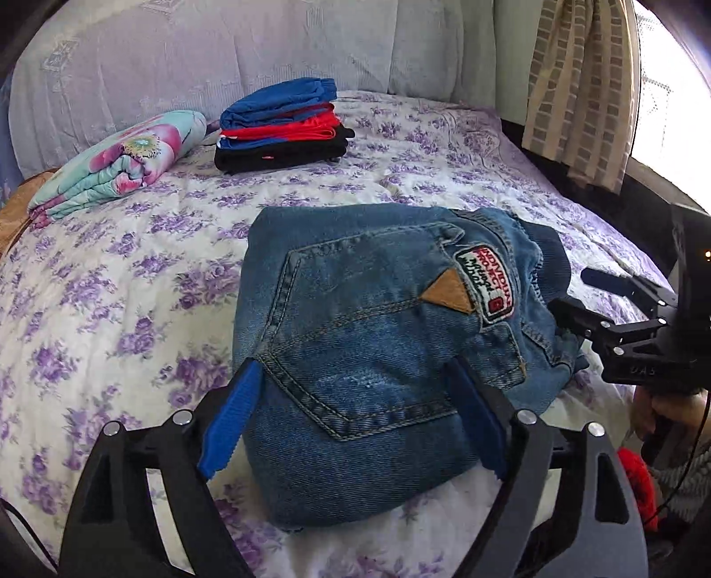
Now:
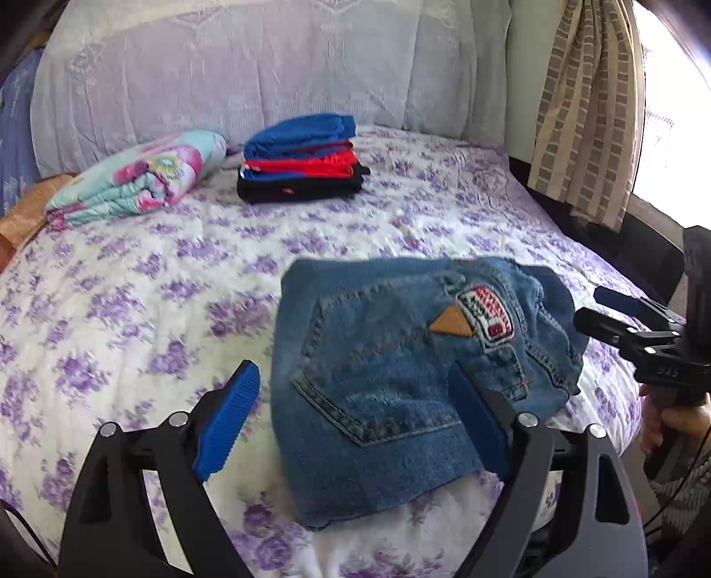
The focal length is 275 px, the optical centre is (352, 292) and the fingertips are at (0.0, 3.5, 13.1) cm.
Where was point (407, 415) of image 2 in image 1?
[394, 402]
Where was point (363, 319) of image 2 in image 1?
[341, 276]
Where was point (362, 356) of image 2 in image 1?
[338, 325]
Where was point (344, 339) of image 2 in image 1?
[317, 302]
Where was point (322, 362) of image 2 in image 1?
[291, 331]
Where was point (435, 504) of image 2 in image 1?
[432, 497]
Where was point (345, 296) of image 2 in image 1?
[319, 248]
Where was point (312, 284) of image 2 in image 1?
[280, 236]
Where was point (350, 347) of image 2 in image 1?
[325, 312]
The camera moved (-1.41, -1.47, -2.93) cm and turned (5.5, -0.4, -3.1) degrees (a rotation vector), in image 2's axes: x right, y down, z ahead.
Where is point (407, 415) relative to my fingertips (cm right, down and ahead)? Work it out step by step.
Same point in image 1: (394, 402)
Lens distortion: too large to triangulate
Depth ≈ 11.7 cm
Right of the camera ≈ 2.5 cm
Down from the camera ≈ 5.7 cm
Offset = (right, down, depth) − fingertips = (2.5, 5.7, 11.7) − (0.0, 3.5, 13.1) = (2.5, 2.2, -1.4) cm
Between the fingers? maybe
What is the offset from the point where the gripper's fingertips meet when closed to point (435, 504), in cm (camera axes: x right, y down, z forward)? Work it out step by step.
Same point in image 1: (432, 497)
Lens distortion: too large to triangulate
Depth ≈ 11.6 cm
Right of the camera ≈ 4.7 cm
Down from the camera ≈ 12.0 cm
Offset = (right, down, depth) − fingertips = (4.7, 12.0, 11.6) − (0.0, 3.5, 13.1) = (4.7, 8.5, -1.5) cm
Between the fingers? no
